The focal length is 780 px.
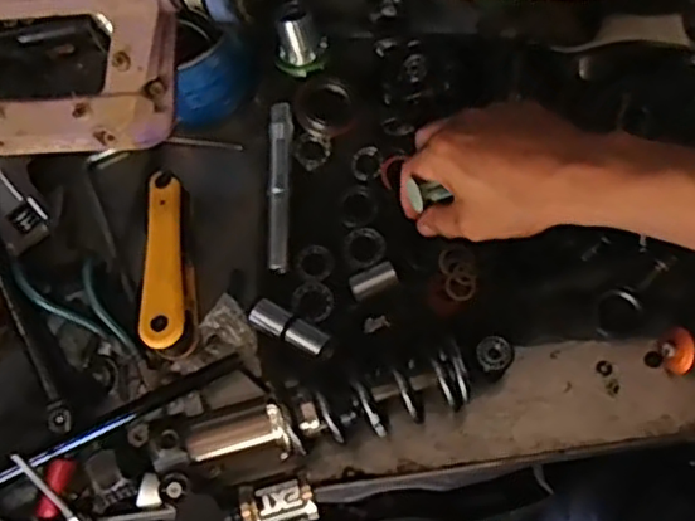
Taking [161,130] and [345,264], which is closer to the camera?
[161,130]

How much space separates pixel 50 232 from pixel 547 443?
377 mm

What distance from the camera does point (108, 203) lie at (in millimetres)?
585

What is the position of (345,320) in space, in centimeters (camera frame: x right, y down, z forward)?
(-0.1, 4.1, 53.9)

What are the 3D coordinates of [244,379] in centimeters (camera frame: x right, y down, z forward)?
(-7.1, 8.2, 53.9)

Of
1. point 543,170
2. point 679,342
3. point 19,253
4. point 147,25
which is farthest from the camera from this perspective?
point 19,253

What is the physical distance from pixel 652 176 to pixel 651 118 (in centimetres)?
17.5

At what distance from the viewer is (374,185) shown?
574 mm

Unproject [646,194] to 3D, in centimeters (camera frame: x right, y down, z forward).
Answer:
(16.1, -3.6, 41.4)

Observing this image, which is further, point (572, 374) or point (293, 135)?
point (293, 135)

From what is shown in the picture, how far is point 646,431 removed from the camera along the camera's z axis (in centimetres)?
49.8

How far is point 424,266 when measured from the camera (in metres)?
0.552

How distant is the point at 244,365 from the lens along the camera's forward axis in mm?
538

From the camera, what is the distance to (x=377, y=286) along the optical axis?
1.762 feet

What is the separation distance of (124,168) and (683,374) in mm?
425

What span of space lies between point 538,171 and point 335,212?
0.583 feet

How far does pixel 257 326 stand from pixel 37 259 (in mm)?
168

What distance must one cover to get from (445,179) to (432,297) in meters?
0.100

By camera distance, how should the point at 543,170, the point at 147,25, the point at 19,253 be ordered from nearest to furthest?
the point at 147,25, the point at 543,170, the point at 19,253

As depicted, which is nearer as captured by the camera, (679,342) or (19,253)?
(679,342)

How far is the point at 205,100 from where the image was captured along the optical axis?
0.569 m

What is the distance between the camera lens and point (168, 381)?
1.744ft

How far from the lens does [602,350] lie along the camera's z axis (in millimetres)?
520
